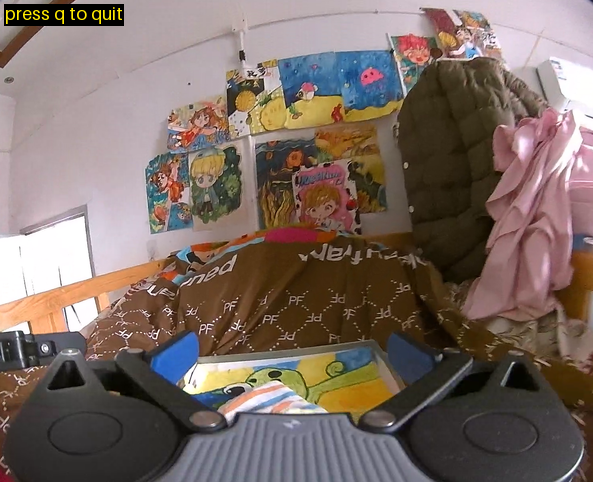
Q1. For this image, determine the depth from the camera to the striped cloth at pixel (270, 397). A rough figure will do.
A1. 15 inches

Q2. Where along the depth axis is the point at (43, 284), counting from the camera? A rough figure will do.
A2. 61 inches

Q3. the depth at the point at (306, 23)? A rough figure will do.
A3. 45 inches

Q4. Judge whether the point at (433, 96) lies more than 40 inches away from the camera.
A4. no

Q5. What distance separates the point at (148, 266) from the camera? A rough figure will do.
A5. 40 inches

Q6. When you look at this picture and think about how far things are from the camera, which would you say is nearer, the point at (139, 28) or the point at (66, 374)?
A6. the point at (66, 374)

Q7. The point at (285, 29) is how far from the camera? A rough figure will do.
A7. 46 inches

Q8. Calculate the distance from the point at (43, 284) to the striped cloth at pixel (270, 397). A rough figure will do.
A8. 84 inches

